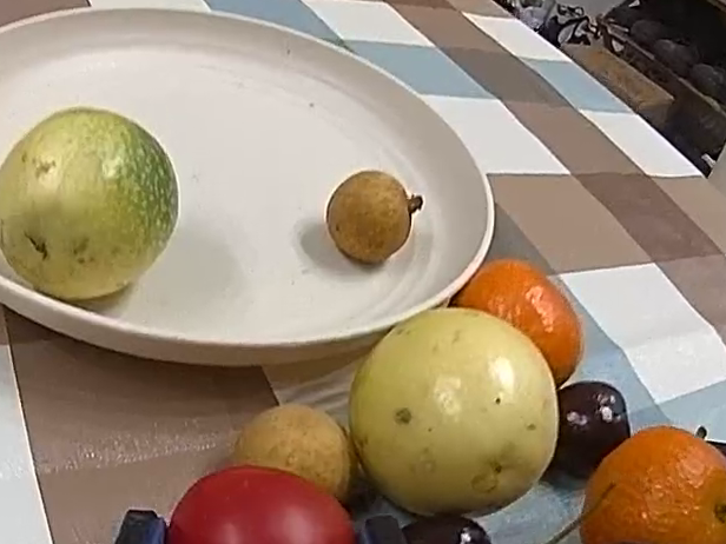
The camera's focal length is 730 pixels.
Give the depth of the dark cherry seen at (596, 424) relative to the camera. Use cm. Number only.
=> 18.8
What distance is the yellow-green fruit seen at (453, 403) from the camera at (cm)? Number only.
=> 14.8
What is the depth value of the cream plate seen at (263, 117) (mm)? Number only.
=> 287
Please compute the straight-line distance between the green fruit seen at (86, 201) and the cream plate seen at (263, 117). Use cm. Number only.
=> 13.8
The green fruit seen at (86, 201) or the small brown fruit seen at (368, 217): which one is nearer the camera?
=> green fruit
